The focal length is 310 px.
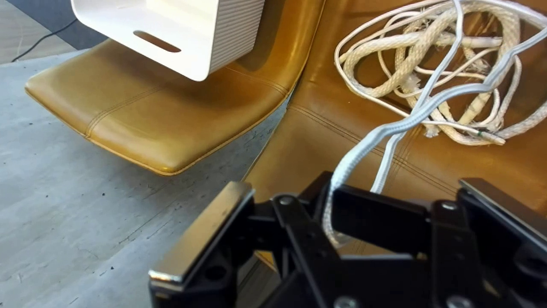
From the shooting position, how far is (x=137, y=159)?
435 millimetres

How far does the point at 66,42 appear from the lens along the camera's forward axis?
1.827 meters

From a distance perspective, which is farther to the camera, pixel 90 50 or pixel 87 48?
pixel 87 48

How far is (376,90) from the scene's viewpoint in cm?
50.1

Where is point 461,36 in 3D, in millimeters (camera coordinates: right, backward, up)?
(249, -415, 156)

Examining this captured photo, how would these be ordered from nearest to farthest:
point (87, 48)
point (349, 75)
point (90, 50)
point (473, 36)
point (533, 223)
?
point (533, 223)
point (473, 36)
point (349, 75)
point (90, 50)
point (87, 48)

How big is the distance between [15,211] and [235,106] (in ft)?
1.313

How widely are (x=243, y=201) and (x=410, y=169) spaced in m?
0.458

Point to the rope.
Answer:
[389, 128]

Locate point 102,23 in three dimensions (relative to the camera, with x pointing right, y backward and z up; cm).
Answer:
(-29.5, -54.2, 22.6)

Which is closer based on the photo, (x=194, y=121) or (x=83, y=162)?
(x=194, y=121)

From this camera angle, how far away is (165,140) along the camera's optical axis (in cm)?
44.5

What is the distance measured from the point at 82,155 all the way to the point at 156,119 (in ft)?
0.852

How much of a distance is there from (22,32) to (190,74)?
1.847 m

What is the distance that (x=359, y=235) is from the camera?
0.464ft

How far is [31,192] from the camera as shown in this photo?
1.800ft

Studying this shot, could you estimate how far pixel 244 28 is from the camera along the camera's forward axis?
505 mm

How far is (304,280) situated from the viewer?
0.082 m
